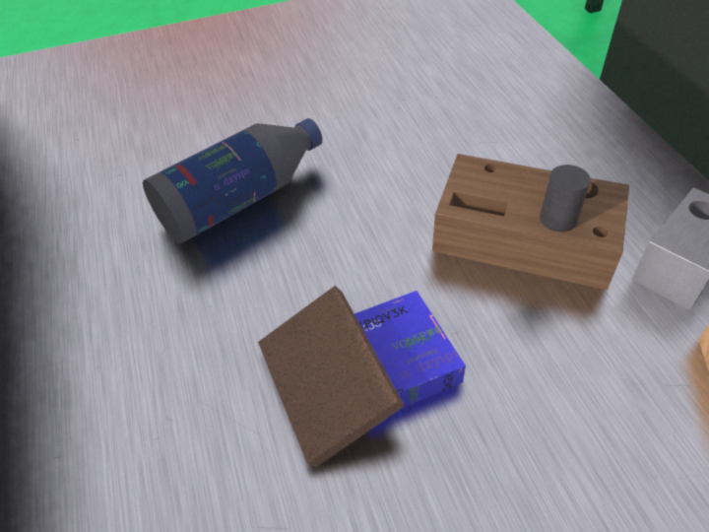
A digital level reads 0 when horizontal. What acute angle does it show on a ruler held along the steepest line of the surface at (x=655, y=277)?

Approx. 90°.

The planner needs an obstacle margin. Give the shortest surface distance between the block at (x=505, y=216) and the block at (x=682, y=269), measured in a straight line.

Approx. 1.9 centimetres.

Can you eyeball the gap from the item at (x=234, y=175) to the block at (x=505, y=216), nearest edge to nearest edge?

Approx. 13.8 centimetres.

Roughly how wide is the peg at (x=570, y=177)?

Approx. 3.1 centimetres.

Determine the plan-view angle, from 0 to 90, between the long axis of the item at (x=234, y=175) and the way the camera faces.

Approx. 52°.

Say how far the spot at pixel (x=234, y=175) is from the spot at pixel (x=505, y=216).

Approx. 24.4 centimetres.

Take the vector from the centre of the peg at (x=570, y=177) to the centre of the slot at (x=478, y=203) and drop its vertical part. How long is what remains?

Approx. 6.8 centimetres.

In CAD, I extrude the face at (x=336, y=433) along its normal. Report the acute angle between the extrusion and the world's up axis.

Approx. 27°.

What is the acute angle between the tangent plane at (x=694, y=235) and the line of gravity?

Approx. 90°.

